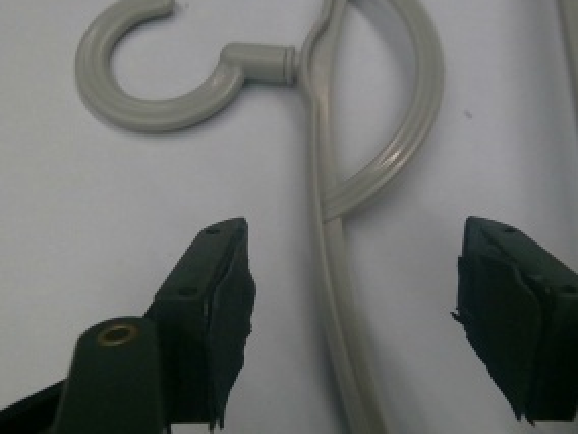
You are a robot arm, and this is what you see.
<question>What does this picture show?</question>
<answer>A grey plastic clothes hanger lies on a pale surface, with the two dark jaws of a gripper on either side of its long arm.</answer>
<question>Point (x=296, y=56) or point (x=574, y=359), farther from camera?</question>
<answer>point (x=296, y=56)</answer>
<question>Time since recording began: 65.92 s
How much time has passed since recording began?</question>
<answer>65.92 seconds have passed since recording began.</answer>
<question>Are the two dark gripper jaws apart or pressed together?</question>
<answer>Apart</answer>
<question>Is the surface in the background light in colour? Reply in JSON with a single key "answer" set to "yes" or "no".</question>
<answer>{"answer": "yes"}</answer>
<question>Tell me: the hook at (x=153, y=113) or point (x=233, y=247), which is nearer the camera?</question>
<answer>point (x=233, y=247)</answer>
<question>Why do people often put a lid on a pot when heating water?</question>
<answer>A lid keeps heat in, so the water boils sooner.</answer>
